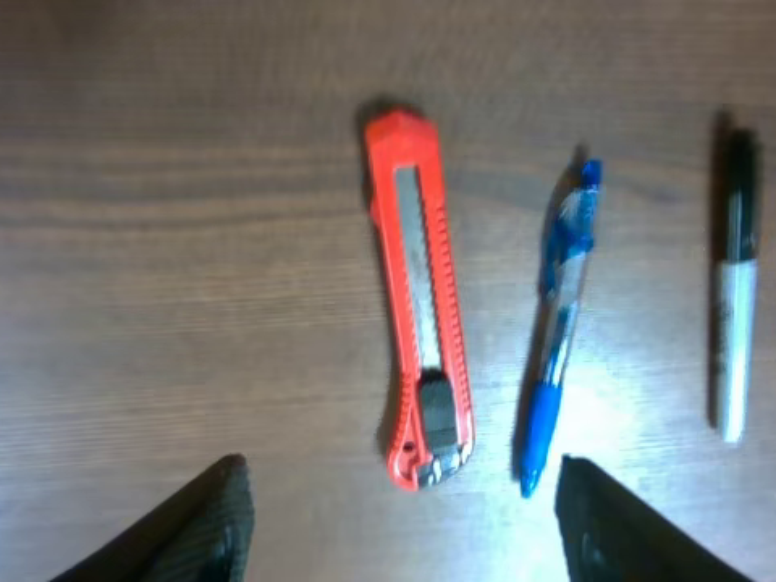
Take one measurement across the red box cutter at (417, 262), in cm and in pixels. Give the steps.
Real size ≈ 14.6 cm
Endpoints: (407, 111), (433, 484)
Size in the image = sqrt((433 - 407)^2 + (484 - 111)^2) = 374 px
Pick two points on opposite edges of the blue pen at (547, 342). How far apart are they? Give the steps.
Real size ≈ 13.2 cm
Endpoints: (520, 476), (585, 164)
Size in the image = sqrt((585 - 520)^2 + (476 - 164)^2) = 319 px
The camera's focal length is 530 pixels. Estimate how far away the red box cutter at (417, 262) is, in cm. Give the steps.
Distance = focal length * real size / size in the image = 530 * 14.6 / 374 = 20.7 cm
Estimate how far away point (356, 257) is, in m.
0.20
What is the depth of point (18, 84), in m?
0.17
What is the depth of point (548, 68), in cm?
18.4
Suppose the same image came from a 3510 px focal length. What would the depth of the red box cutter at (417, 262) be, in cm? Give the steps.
Distance = focal length * real size / size in the image = 3510 * 14.6 / 374 = 137.0 cm
